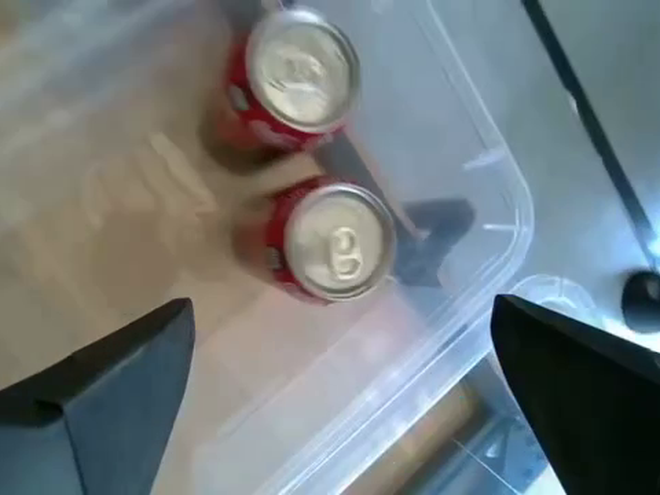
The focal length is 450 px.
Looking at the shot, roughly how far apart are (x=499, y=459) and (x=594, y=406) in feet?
1.23

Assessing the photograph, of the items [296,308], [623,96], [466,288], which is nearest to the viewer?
[296,308]

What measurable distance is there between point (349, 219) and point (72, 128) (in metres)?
0.19

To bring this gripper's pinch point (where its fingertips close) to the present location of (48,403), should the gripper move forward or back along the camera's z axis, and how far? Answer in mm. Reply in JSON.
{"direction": "back", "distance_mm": 53}

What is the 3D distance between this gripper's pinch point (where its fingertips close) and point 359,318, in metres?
0.25

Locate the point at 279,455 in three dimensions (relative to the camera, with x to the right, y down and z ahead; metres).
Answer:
(-0.038, 0.158, 0.334)

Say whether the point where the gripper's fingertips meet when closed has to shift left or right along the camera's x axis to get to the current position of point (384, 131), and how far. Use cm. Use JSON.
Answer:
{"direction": "right", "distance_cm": 3.9}

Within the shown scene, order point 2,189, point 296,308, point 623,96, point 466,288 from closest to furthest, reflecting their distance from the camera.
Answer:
point 2,189, point 296,308, point 466,288, point 623,96

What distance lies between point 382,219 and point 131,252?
173 mm

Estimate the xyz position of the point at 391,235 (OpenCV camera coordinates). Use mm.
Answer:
(30, -6, 226)

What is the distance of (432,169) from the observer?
1.245 feet

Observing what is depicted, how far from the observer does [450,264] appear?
389mm

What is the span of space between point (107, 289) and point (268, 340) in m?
0.12

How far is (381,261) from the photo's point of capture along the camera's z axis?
0.22m

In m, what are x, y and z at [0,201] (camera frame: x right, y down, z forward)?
(-0.202, -0.028, 0.260)

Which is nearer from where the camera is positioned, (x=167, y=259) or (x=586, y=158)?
(x=167, y=259)

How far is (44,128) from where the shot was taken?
0.27m

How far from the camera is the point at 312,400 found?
343mm

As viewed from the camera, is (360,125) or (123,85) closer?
(123,85)

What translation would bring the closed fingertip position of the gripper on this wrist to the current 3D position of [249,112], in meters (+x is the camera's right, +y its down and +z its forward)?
(-0.042, -0.082, 0.097)

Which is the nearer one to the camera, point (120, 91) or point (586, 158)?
point (120, 91)

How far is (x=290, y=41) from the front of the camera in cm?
20.2

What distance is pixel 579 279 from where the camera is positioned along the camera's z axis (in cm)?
44.7

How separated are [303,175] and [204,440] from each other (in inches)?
8.08

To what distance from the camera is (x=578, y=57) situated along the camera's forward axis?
43.7 cm

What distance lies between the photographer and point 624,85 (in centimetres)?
46.2

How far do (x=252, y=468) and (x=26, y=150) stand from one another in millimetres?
267
